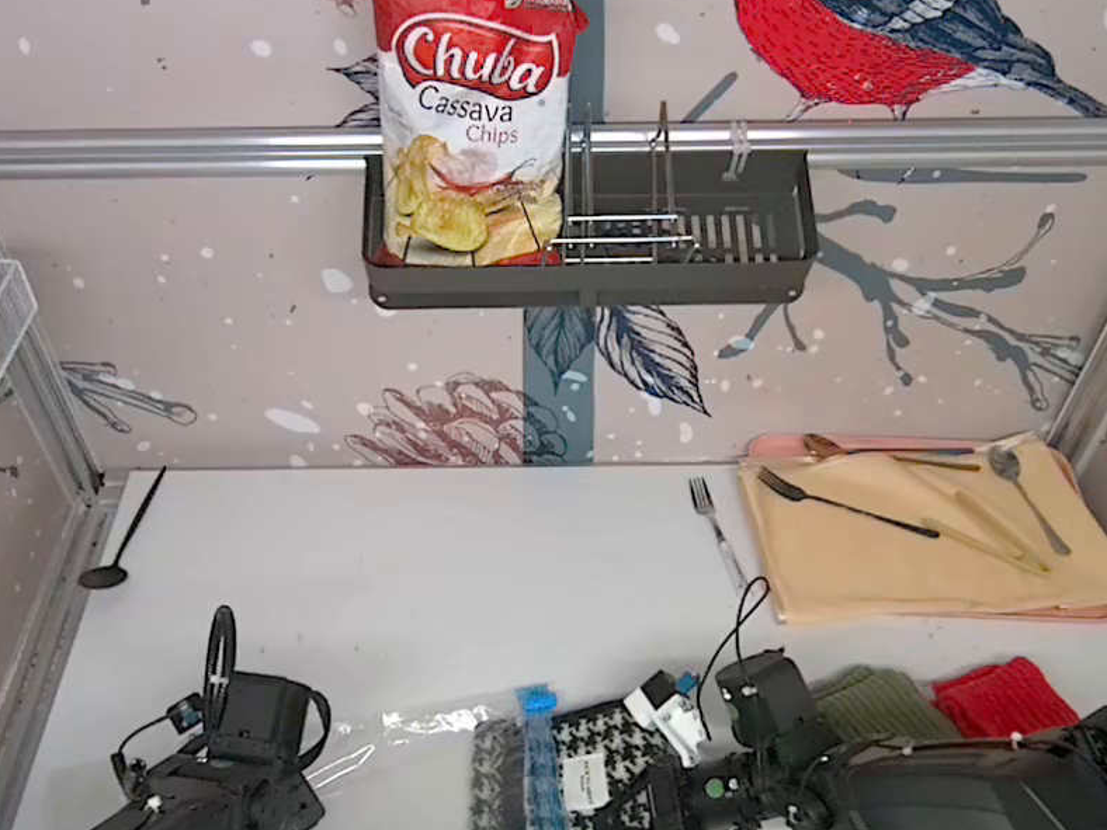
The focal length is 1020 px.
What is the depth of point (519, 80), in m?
0.786
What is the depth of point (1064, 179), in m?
1.029
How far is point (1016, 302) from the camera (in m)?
1.136
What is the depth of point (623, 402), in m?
1.231
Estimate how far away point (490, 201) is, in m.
0.867
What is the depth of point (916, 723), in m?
0.963
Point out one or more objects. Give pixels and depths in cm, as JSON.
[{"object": "green knitted cloth", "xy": [878, 711], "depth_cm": 96.7}, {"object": "pink tray under placemat", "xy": [783, 448], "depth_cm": 124.1}, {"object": "gold utensil on placemat", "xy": [1014, 554], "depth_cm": 114.3}, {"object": "copper spoon on placemat", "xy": [823, 448], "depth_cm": 124.0}, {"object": "beige placemat", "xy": [1005, 528], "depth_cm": 116.7}, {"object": "silver spoon on placemat", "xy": [1003, 459], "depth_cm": 122.8}]
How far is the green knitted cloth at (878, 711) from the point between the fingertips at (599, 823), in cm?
29.1
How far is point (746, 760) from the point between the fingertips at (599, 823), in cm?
15.3
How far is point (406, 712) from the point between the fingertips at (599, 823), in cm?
22.2
